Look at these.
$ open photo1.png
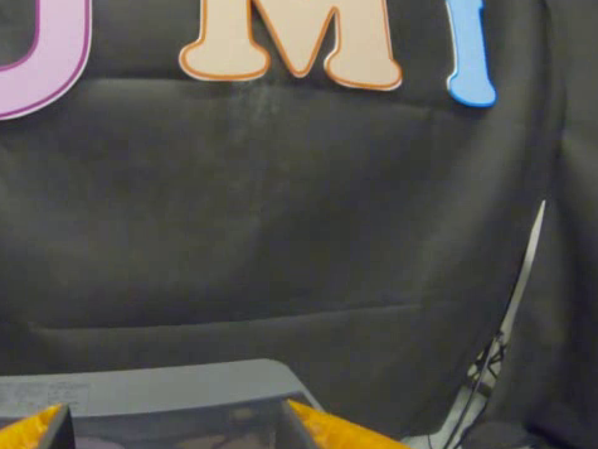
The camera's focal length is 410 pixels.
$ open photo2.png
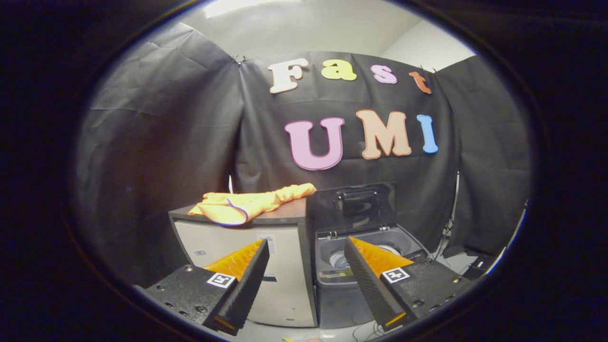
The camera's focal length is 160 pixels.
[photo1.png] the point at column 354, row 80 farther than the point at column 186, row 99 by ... 6.7 centimeters
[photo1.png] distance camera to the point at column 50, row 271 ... 40.9 centimeters
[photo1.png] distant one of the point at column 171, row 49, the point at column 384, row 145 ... The point at column 384, row 145
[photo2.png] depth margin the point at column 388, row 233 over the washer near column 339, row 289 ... 20.8 centimeters
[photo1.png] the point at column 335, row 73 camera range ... 47.6 centimeters
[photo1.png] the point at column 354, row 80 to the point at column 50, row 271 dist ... 45.5 centimeters
